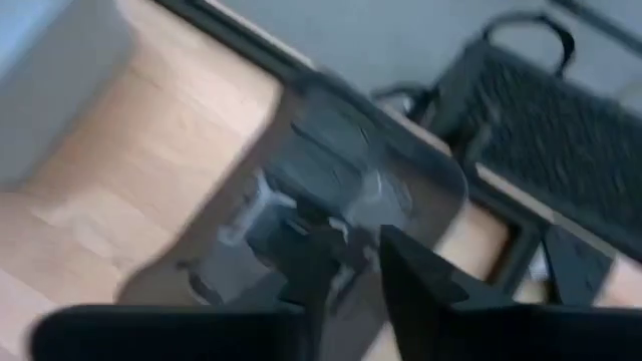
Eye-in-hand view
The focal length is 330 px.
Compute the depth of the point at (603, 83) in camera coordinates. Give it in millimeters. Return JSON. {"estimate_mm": 1190}
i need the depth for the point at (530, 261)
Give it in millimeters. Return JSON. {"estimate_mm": 261}
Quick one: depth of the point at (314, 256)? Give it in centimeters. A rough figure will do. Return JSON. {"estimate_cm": 8}
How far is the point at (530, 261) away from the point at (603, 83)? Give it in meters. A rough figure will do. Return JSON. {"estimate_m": 1.34}
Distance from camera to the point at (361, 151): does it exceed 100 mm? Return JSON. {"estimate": true}
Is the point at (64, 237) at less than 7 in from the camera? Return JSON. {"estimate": false}
